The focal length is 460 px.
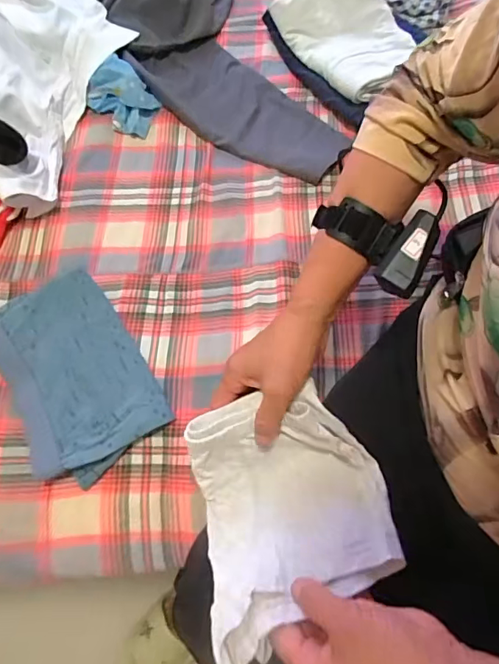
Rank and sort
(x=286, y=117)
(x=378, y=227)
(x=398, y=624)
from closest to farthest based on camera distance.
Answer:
(x=398, y=624) < (x=378, y=227) < (x=286, y=117)

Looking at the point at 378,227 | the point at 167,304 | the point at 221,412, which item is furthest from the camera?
the point at 167,304

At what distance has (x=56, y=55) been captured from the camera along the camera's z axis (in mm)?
650

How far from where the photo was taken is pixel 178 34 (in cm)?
67.7

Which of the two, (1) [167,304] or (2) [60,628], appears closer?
(1) [167,304]

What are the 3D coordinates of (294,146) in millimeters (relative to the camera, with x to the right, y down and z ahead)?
(65, -267, 625)

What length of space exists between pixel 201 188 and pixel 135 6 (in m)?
0.331

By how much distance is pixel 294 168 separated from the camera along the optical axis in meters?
0.614

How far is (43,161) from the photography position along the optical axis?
0.612 meters

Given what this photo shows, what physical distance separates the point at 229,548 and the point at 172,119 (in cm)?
56.3

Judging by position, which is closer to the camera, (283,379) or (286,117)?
(283,379)

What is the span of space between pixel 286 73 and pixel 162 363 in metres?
0.485

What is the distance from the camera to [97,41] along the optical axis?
2.169 ft

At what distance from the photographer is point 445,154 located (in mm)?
365

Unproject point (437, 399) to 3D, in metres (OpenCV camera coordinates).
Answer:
(0.159, 0.054, 0.390)

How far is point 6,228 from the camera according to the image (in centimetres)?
61.4

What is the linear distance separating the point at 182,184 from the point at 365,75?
293 millimetres

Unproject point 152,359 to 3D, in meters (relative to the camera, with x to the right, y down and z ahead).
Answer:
(-0.112, 0.028, 0.549)

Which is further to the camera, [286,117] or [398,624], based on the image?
[286,117]

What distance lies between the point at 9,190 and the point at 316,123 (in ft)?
1.366

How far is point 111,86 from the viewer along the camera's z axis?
630 mm

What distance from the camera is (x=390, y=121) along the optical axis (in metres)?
0.333

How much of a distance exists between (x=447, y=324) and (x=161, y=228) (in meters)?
0.379
